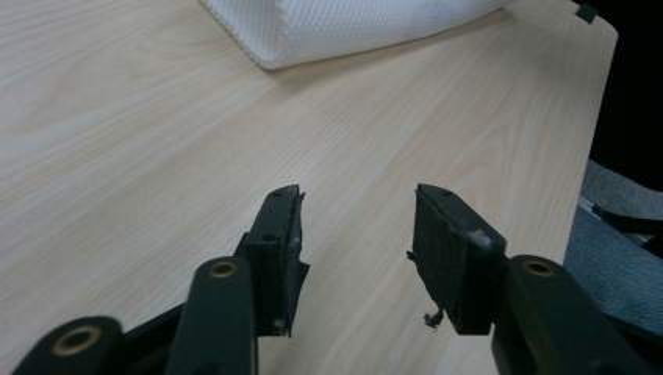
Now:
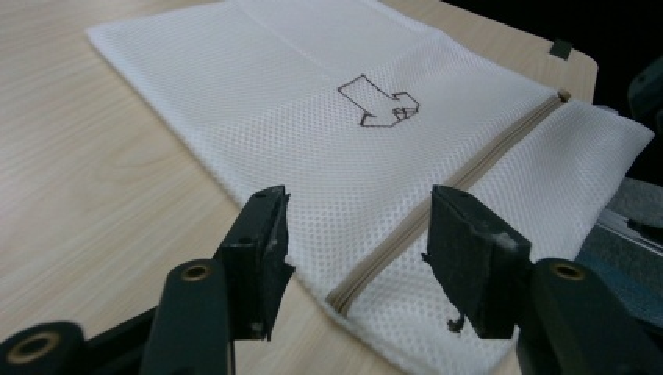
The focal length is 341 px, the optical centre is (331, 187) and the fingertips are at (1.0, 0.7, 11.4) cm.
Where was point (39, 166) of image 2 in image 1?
[77, 27]
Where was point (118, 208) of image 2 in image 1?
[164, 81]
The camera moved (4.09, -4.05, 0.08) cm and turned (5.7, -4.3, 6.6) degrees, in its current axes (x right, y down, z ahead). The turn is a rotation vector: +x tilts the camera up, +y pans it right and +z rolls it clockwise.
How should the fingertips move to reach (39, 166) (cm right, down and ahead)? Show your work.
Same point in image 1: (77, 27)
Lens distortion: small
Without the rotation = (77, 27) rotated by (-5.7, 4.3, -6.6) degrees = (109, 99)
Parallax in x = 109 − 39 = 70 px
Pixels from centre = 109 − 331 = -222 px
Depth = (focal length × move right − pixels from centre × move ahead) / parallax = (341 × 4.09 − (-222) × 0.08) / 70 = (1394.69 − (-17.76)) / 70 = 1412.45 / 70 = 20.2 cm
Right of the camera ≈ -17.5 cm
Down from the camera ≈ -1.3 cm
From the fingertips = (right, down, depth) − fingertips = (-17.5, -1.3, 20.2) − (1.0, 0.7, 11.4) = (-18.5, -2.0, 8.8) cm
Between the fingers? no
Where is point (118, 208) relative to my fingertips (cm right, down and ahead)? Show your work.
Same point in image 1: (164, 81)
Lens distortion: small
Without the rotation = (164, 81) rotated by (-5.7, 4.3, -6.6) degrees = (189, 137)
Parallax in x = 189 − 118 = 71 px
Pixels from centre = 189 − 331 = -142 px
Depth = (focal length × move right − pixels from centre × move ahead) / parallax = (341 × 4.09 − (-142) × 0.08) / 71 = (1394.69 − (-11.36)) / 71 = 1406.05 / 71 = 19.8 cm
Right of the camera ≈ -12.6 cm
Down from the camera ≈ 1.2 cm
From the fingertips = (right, down, depth) − fingertips = (-12.6, 1.2, 19.8) − (1.0, 0.7, 11.4) = (-13.6, 0.5, 8.4) cm
Between the fingers? no
